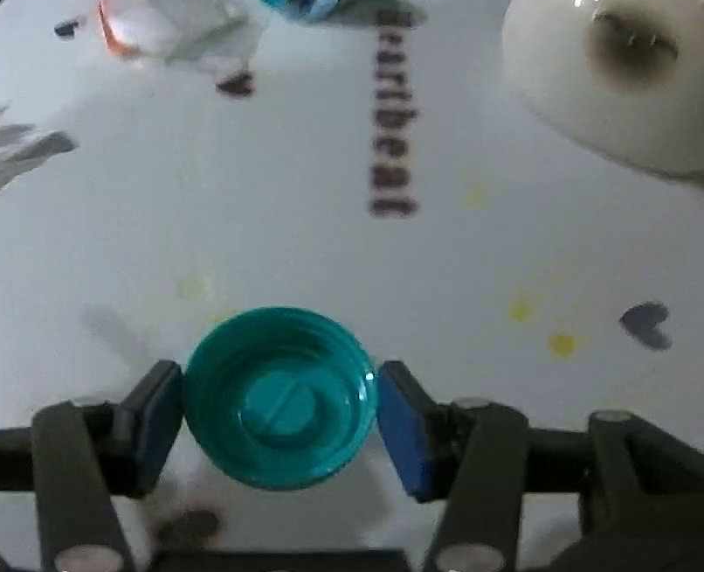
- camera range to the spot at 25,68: 16.2 in
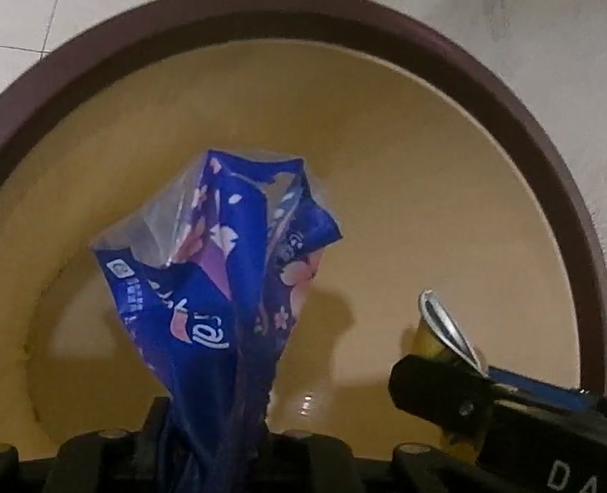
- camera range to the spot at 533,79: 13.9 in
